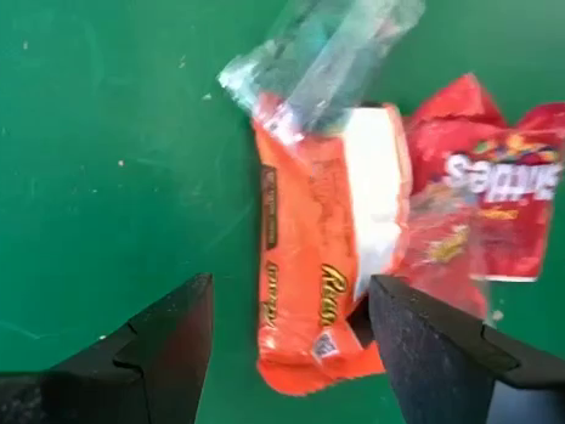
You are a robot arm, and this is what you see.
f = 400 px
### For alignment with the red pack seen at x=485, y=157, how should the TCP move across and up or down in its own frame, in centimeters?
right: 6.4 centimeters; up: 3.2 centimeters

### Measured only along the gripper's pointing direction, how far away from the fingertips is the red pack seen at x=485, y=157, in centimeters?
3.1 centimeters

